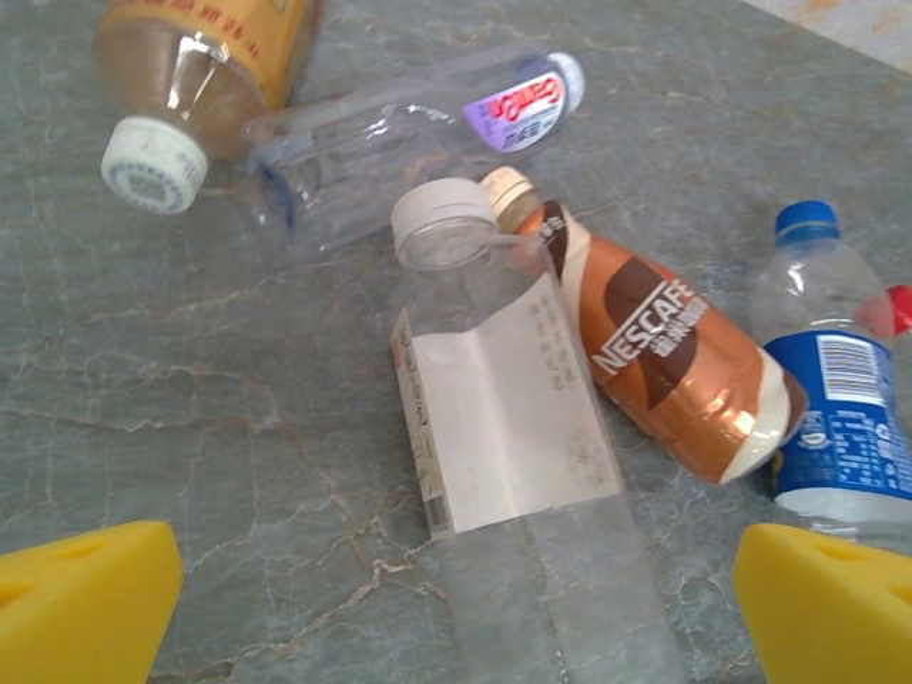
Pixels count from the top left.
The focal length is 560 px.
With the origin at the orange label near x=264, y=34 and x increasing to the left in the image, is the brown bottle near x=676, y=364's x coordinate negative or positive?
negative

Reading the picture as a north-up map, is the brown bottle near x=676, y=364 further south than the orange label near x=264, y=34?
yes

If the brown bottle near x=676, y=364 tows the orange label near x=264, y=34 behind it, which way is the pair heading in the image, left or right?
right

